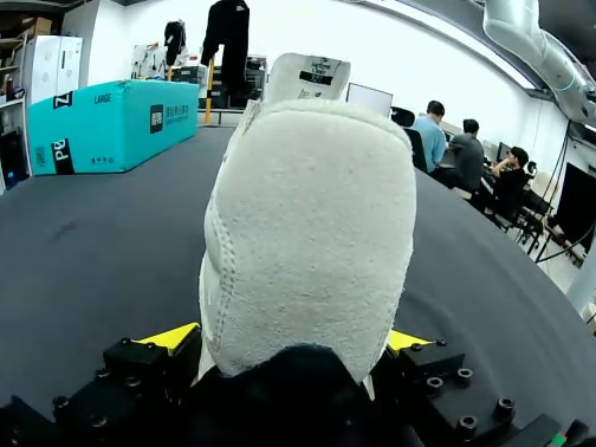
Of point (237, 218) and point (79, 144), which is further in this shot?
point (79, 144)

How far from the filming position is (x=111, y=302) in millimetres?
125

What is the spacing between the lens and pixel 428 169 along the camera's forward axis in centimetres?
207.1

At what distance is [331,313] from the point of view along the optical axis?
0.063m

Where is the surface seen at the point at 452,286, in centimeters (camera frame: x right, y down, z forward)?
(14.5, 5.7, 19.6)

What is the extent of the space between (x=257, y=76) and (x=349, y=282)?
9.162ft

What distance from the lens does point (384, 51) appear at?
2585 millimetres

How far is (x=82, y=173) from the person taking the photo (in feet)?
1.042

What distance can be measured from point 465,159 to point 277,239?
2.961m

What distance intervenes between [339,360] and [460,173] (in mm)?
2938

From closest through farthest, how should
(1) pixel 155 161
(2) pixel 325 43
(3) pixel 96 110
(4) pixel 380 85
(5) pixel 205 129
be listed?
(3) pixel 96 110
(1) pixel 155 161
(5) pixel 205 129
(2) pixel 325 43
(4) pixel 380 85

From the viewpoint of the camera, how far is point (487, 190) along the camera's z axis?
2.523 m

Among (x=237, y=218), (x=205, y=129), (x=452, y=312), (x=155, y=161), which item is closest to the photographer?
(x=237, y=218)

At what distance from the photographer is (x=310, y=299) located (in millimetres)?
62

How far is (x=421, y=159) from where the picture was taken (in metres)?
1.836

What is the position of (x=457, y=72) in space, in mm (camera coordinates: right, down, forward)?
(2401, -2271, 2664)

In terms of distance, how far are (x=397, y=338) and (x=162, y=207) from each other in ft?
0.842

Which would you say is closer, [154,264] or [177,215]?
[154,264]

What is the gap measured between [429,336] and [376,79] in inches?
134.36

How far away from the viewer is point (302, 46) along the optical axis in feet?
8.340

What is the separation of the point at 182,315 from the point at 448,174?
8.779 ft

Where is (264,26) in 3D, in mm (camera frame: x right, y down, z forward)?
(-377, -2463, 2380)

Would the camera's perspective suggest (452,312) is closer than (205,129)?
Yes
